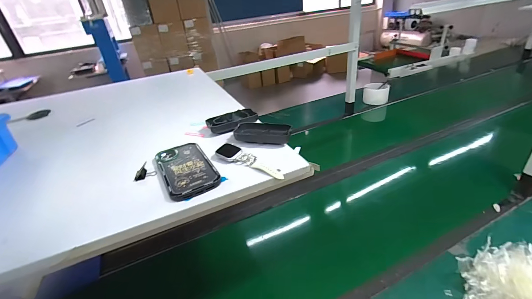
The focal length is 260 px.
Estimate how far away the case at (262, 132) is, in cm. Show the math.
Opposite edges: (233, 131), (290, 135)
True size ≈ 11.1 cm
Size in pixels = √((290 - 233)² + (135 - 131)²) = 57 px
Depth = focal length × true size / size in pixels = 260 × 11.1 / 57 = 50.6 cm
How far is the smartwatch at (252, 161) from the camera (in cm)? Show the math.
Opposite edges: (215, 151), (283, 175)
True size ≈ 12.4 cm
Size in pixels = √((283 - 215)² + (175 - 151)²) = 72 px
Depth = focal length × true size / size in pixels = 260 × 12.4 / 72 = 44.8 cm
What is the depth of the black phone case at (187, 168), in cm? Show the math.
Opposite edges: (176, 146), (198, 195)
True size ≈ 9.2 cm
Size in pixels = √((198 - 176)² + (195 - 146)²) = 54 px
Depth = focal length × true size / size in pixels = 260 × 9.2 / 54 = 44.3 cm
